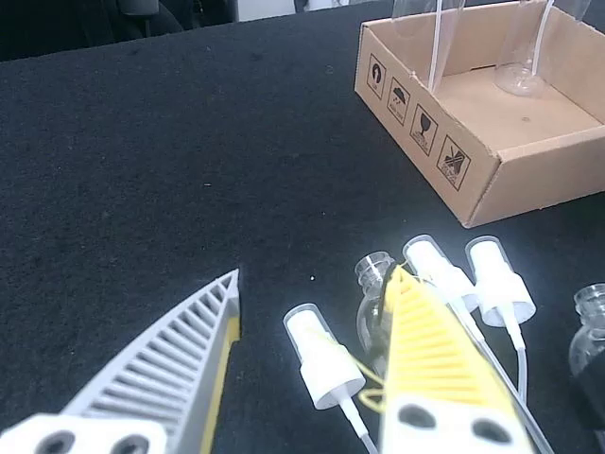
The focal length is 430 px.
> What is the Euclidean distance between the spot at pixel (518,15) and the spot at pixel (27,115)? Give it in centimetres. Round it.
approximately 37 centimetres
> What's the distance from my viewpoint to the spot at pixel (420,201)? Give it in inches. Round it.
approximately 10 inches
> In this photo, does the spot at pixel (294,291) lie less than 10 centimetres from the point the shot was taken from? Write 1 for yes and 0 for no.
0
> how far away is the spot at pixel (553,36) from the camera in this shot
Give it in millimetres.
approximately 315 millimetres
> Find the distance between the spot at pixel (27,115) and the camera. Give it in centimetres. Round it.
approximately 32 centimetres
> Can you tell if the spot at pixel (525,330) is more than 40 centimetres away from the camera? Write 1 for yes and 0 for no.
0
